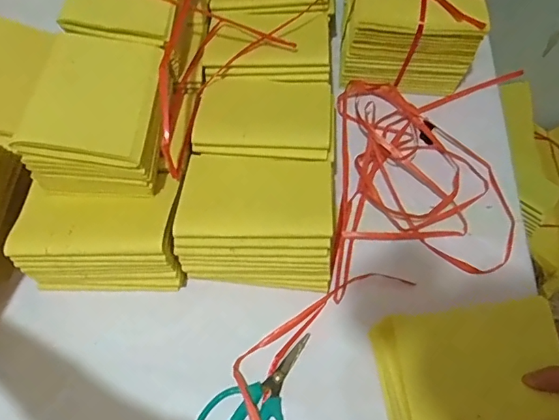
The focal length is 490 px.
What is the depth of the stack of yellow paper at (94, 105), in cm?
50.5
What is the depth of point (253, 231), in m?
0.494
